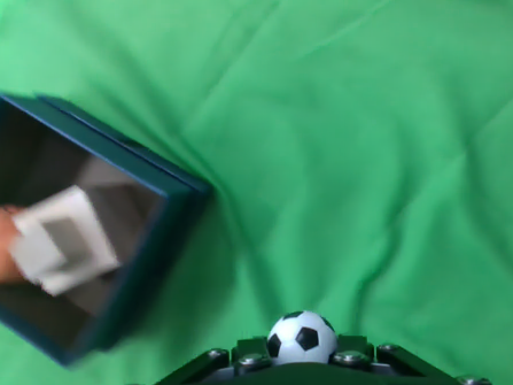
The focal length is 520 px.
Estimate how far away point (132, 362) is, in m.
0.439
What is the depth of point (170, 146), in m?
0.418
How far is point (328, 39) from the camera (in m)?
0.394
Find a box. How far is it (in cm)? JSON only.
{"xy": [46, 149], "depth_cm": 43.2}
